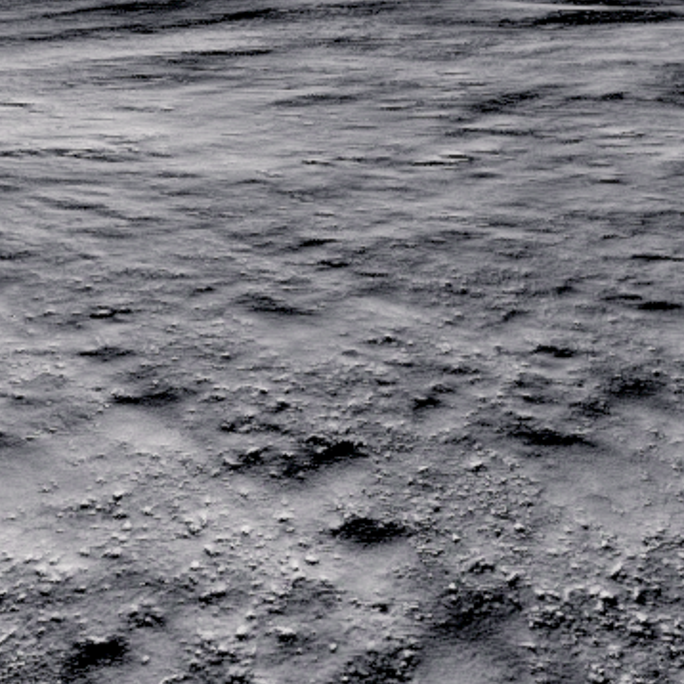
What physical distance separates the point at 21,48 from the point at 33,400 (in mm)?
47164

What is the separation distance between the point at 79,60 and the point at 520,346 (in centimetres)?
3961

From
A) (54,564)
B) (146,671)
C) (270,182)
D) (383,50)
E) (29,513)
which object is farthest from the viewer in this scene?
(383,50)

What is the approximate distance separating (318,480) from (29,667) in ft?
8.96

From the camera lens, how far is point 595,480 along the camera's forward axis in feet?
20.7

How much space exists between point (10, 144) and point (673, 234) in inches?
689

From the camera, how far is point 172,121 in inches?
846

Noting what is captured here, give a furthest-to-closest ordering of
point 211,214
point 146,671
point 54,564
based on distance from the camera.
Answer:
1. point 211,214
2. point 54,564
3. point 146,671

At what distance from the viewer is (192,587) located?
16.6ft

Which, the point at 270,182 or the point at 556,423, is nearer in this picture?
the point at 556,423

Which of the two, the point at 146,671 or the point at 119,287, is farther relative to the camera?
the point at 119,287

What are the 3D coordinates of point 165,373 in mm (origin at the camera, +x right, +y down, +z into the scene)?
(-2139, 352, 7579)

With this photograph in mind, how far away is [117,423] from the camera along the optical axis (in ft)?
22.1

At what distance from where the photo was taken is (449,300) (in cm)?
957

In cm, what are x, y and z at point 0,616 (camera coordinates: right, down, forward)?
(-248, 197, 471)

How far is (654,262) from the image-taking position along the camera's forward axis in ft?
35.6

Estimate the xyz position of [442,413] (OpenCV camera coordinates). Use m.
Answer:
(1.18, 0.81, 7.17)

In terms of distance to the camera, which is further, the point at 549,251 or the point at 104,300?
the point at 549,251

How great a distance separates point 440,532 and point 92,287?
649 cm

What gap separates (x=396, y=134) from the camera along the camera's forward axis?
19.4 metres

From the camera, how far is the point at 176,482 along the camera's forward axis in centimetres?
604

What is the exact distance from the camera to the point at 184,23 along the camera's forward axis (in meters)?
54.0

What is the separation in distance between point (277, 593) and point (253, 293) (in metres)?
5.31
